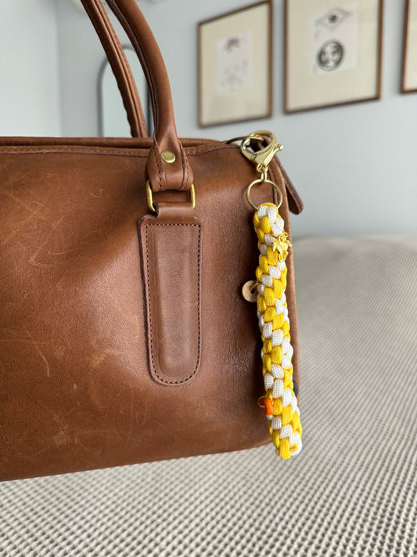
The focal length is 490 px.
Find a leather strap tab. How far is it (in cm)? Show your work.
Position in the image: (173, 291)
Opposite edges: (170, 204), (174, 385)
Size in pixels = √((174 − 170)² + (385 − 204)²) = 181 px
Physical size ≈ 12.0 cm
Distance = focal length × physical size / size in pixels = 490 × 12.0 / 181 = 32.5 cm
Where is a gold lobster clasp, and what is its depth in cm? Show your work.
Position in the image: (262, 153)
Opposite edges: (262, 131), (263, 176)
Size in pixels = √((263 − 262)² + (176 − 131)²) = 45 px
Physical size ≈ 3.2 cm
Distance = focal length × physical size / size in pixels = 490 × 3.2 / 45 = 34.8 cm
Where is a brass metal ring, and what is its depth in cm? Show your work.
Position in the image: (151, 197)
Opposite edges: (146, 197), (195, 196)
Size in pixels = √((195 − 146)² + (197 − 196)²) = 49 px
Physical size ≈ 3.2 cm
Distance = focal length × physical size / size in pixels = 490 × 3.2 / 49 = 32.0 cm
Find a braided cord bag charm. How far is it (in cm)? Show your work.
Position in the image: (274, 305)
Opposite edges: (260, 132), (285, 458)
Size in pixels = √((285 − 260)² + (458 − 132)²) = 327 px
Physical size ≈ 22.1 cm
Distance = focal length × physical size / size in pixels = 490 × 22.1 / 327 = 33.1 cm
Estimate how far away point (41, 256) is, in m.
0.313
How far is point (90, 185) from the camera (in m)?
0.329
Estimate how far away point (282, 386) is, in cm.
33.0
